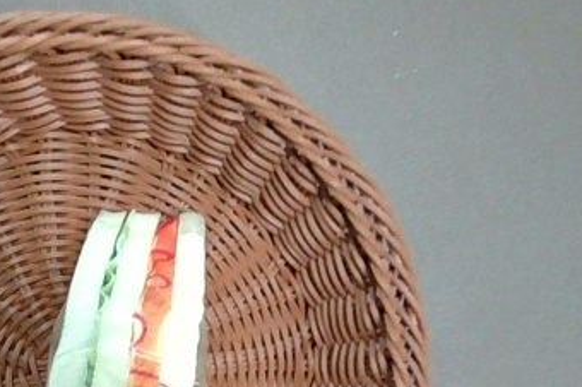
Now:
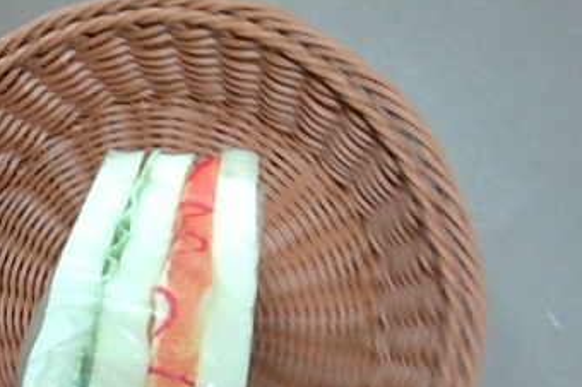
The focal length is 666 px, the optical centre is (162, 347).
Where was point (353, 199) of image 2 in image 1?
[302, 285]
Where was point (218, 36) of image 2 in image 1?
[204, 89]
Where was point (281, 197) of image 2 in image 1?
[229, 269]
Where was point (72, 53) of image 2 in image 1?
[32, 65]
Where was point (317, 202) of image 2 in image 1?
[265, 281]
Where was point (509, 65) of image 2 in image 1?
[457, 181]
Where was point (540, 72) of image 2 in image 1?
[481, 194]
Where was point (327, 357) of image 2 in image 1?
out of view
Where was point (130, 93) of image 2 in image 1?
[84, 122]
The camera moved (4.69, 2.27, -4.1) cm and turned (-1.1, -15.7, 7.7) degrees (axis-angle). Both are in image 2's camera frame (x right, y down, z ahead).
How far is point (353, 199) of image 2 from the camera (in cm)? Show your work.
Same point in image 1: (302, 285)
Lens distortion: small
Corrected for the turn = (302, 285) rotated by (1.1, 15.7, -7.7) degrees = (498, 232)
Disparity in x = 498 - 353 = 145 px
Pixels from centre = 498 - 162 = 336 px
Depth = (focal length × move right - pixels from centre × move ahead) / disparity = (666 × 4.69 - 336 × (-4.1)) / 145 = (3123.54 - (-1377.6)) / 145 = 4501.14 / 145 = 31.0 cm
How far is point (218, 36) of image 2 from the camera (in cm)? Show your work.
Same point in image 1: (204, 89)
Lens distortion: small
Corrected for the turn = (204, 89) rotated by (1.1, 15.7, -7.7) degrees = (357, 45)
Disparity in x = 357 - 218 = 139 px
Pixels from centre = 357 - 162 = 195 px
Depth = (focal length × move right - pixels from centre × move ahead) / disparity = (666 × 4.69 - 195 × (-4.1)) / 139 = (3123.54 - (-799.5)) / 139 = 3923.04 / 139 = 28.2 cm
